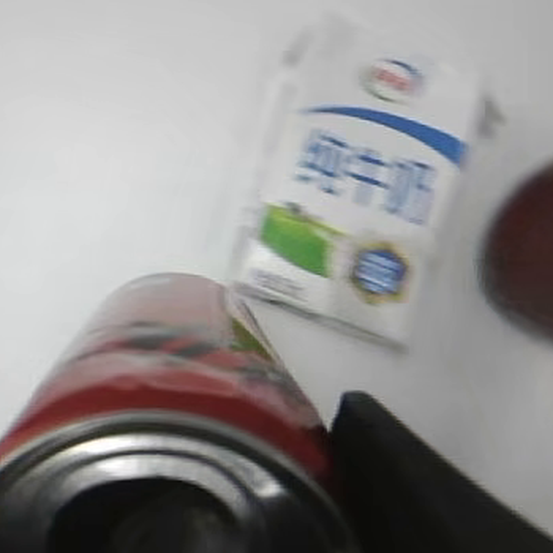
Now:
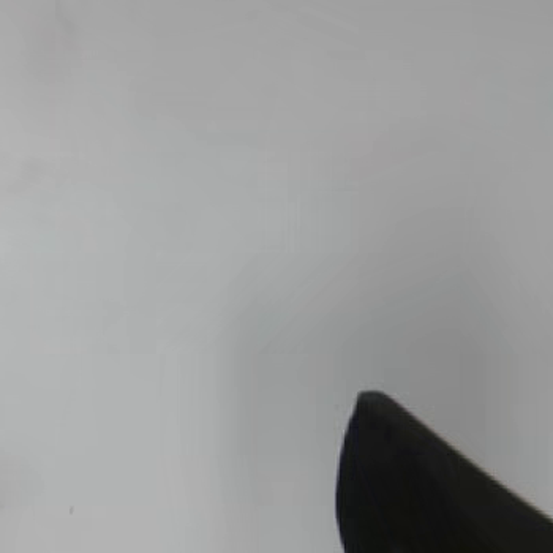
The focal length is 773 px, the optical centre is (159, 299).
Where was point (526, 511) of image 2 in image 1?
on the gripper
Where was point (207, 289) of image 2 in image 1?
out of view
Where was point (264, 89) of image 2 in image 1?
out of view
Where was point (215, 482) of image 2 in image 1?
out of view
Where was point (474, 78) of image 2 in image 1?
out of view
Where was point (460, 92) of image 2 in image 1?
out of view
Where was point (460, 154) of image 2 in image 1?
out of view
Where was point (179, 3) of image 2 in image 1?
out of view
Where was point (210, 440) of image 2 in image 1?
out of view
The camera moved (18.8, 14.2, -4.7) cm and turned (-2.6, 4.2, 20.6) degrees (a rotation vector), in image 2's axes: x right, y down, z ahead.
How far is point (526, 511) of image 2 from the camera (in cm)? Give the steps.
Same point in image 1: it moves with the camera, so can't triangulate
Estimated depth: about 8.7 cm
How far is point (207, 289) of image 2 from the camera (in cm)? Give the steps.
Same point in image 1: out of view, so can't triangulate
Estimated depth: about 37.3 cm
